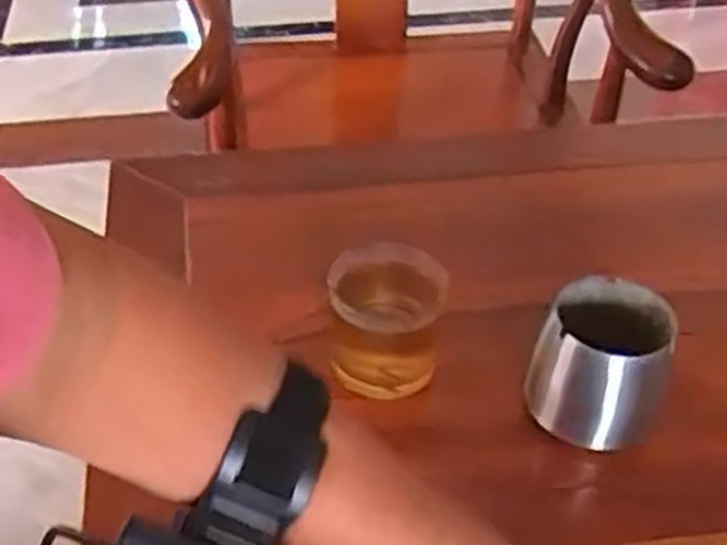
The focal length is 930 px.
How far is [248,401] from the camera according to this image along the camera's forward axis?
34.7 cm

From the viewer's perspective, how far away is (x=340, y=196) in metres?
0.827

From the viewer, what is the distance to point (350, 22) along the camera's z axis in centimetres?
158.8

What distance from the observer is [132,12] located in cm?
270.7

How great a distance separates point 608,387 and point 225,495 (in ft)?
1.013

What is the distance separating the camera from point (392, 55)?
60.69 inches

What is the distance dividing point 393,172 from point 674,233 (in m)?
0.244

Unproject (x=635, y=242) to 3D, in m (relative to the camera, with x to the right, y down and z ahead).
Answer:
(0.221, -0.024, 0.779)

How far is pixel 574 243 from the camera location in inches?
30.37

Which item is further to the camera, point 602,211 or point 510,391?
point 602,211

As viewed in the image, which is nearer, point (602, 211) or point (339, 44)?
point (602, 211)

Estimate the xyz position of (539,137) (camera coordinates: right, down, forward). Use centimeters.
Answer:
(16.4, -12.6, 89.1)

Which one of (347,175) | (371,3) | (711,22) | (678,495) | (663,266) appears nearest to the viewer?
(678,495)

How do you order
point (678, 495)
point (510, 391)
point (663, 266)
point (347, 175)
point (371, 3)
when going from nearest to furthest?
1. point (678, 495)
2. point (510, 391)
3. point (663, 266)
4. point (347, 175)
5. point (371, 3)

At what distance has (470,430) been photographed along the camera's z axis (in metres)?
0.651

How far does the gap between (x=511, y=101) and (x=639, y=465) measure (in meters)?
0.942

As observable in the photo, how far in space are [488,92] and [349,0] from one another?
294 millimetres

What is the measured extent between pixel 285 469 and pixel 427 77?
124.5cm

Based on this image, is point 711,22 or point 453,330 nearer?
point 453,330

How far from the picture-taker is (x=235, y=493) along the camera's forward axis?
13.66 inches

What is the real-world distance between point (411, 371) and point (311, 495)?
305 mm

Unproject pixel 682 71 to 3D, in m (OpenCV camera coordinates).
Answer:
(0.361, -0.228, 1.099)

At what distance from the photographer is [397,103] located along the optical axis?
147.8 centimetres
